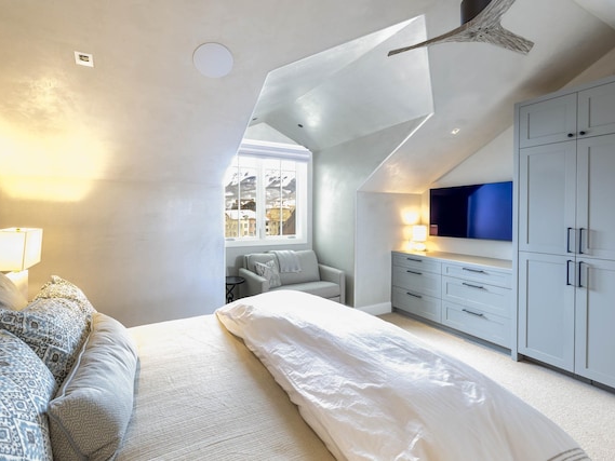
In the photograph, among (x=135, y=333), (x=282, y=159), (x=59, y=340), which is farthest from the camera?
(x=282, y=159)

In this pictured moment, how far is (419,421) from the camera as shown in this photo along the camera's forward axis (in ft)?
3.04

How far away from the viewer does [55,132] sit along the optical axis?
234 centimetres

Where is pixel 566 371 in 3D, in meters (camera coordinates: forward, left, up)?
(2.63, -2.09, -1.14)

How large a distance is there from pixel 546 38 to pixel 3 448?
144 inches

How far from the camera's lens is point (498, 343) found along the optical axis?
123 inches

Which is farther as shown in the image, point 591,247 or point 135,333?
point 591,247

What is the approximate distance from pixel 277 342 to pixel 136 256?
82.3 inches

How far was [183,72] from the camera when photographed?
2.15 meters

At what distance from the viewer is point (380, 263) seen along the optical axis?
429 cm

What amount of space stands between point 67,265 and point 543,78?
4460 mm

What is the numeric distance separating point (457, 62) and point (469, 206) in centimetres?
171

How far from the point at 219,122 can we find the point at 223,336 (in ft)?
5.60

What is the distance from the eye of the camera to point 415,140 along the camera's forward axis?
340cm

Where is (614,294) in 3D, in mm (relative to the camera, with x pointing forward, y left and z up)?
(2312, -2168, -450)

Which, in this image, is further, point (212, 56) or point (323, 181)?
point (323, 181)

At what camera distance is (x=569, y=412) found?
2162 mm

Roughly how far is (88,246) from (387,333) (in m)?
2.63

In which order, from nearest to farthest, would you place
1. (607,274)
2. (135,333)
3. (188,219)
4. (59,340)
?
(59,340) < (135,333) < (607,274) < (188,219)

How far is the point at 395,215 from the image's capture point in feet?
14.2

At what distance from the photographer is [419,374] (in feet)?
3.72

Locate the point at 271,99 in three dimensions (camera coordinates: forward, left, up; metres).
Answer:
(3.29, 0.36, 1.33)

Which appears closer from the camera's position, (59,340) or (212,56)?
(59,340)
